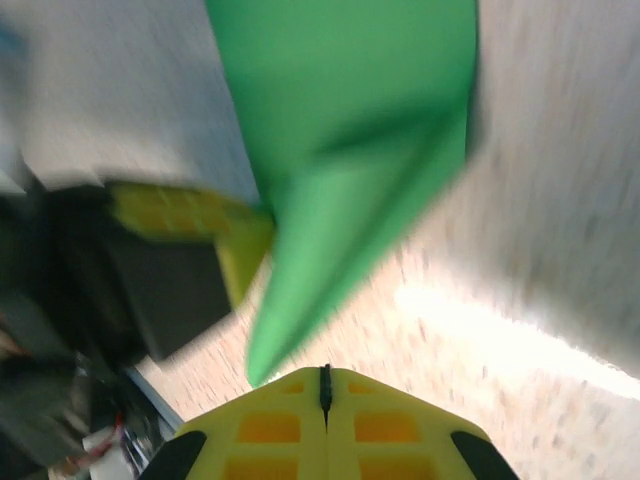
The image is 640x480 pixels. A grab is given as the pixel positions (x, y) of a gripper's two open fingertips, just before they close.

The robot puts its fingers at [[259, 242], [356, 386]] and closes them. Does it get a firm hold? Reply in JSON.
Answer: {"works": true}

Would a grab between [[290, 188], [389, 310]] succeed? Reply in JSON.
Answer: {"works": true}

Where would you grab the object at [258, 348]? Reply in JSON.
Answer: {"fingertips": [[282, 225], [365, 327]]}

